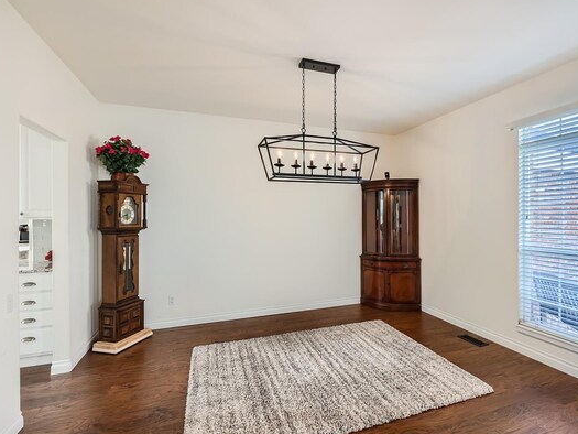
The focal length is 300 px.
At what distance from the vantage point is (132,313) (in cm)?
365

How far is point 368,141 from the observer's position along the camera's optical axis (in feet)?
16.5

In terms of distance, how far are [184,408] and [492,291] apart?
3424 millimetres

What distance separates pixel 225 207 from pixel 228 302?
136cm

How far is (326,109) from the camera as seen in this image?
395 cm

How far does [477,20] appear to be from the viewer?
6.64 ft

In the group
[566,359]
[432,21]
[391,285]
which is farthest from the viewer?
[391,285]

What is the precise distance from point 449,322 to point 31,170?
5275mm

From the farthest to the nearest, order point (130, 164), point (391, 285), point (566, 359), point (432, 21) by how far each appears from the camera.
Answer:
point (391, 285)
point (130, 164)
point (566, 359)
point (432, 21)

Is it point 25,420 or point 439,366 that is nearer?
point 25,420

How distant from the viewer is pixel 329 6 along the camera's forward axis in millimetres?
1962

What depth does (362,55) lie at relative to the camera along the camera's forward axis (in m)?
2.57

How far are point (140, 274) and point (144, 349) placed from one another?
3.27 feet

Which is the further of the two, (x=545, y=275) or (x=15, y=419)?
(x=545, y=275)

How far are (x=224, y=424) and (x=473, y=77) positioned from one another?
378 centimetres

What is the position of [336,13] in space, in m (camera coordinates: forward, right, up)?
(2.04, 0.33, 1.39)

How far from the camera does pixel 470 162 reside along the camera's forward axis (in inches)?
144

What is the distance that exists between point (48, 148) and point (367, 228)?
13.8 ft

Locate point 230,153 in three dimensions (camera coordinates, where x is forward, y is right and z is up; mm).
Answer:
(4355, -817, 902)

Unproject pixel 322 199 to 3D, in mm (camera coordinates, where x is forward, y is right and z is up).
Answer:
(4783, 548, 270)

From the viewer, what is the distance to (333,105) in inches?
149

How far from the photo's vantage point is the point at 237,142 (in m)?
4.39

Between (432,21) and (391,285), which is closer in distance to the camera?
(432,21)
